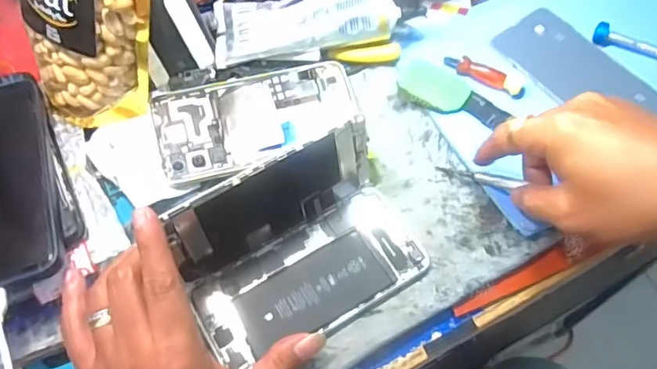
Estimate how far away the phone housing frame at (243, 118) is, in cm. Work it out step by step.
Edge pixels: (156, 144), (356, 101)
Real size across the line of sight ≈ 15.6 cm
Size in pixels = √((356 - 156)² + (144 - 101)²) = 205 px
Focal length ≈ 560 px
Distance from the camera = focal length × real size / size in pixels = 560 × 15.6 / 205 = 42.6 cm
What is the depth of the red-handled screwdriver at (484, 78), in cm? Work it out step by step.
Edge pixels: (445, 57), (524, 91)
Real size across the line of sight ≈ 7.0 cm
Size in pixels = √((524 - 445)² + (91 - 57)²) = 86 px
Distance from the camera = focal length × real size / size in pixels = 560 × 7.0 / 86 = 45.6 cm
